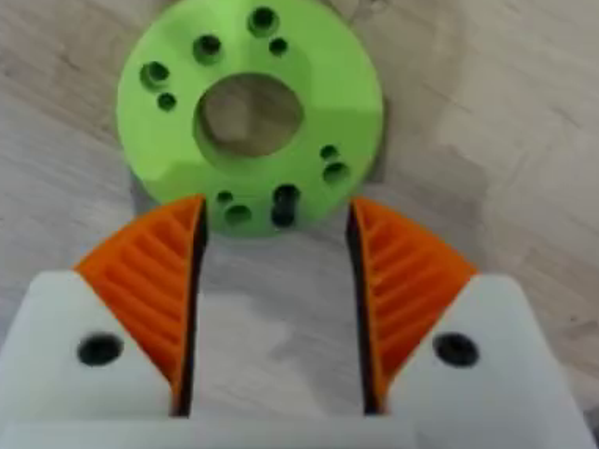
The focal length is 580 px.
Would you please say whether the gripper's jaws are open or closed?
The jaws are open, with a clear gap between them.

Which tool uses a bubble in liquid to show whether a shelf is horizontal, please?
A spirit level

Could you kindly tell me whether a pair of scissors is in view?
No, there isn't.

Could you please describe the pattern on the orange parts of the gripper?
They have a row of slanted, parallel ridges.

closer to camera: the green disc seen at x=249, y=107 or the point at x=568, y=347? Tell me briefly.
the green disc seen at x=249, y=107

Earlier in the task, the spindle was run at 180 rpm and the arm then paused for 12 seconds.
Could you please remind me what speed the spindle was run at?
180 rpm

